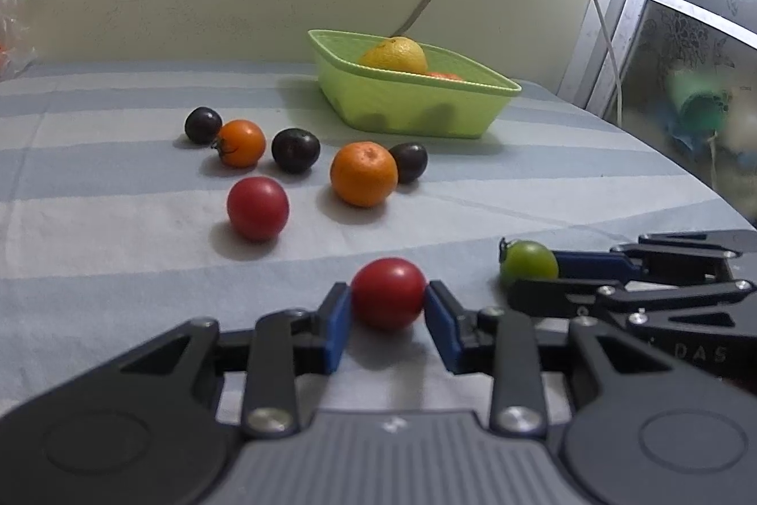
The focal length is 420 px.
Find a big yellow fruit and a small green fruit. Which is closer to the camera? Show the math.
Big yellow fruit: pixel (395, 54), depth ≈ 35.6 cm
Small green fruit: pixel (525, 259), depth ≈ 19.5 cm
Comparison: 19.5 < 35.6
Closer: small green fruit
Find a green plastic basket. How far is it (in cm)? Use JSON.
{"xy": [373, 100], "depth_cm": 31.0}
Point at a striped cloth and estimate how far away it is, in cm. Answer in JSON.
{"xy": [78, 231], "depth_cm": 16.1}
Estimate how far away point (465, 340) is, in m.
0.110
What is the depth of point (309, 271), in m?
0.185
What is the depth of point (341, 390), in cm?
13.8
